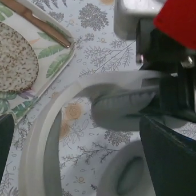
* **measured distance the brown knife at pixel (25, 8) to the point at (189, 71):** 14.8 in
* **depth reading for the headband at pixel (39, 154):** 6.8 in
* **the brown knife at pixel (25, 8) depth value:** 16.5 in
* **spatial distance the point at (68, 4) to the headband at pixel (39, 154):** 14.1 in
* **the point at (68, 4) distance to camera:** 17.5 in
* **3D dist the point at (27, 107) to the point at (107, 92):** 8.3 in
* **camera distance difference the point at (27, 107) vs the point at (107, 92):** 6.4 in
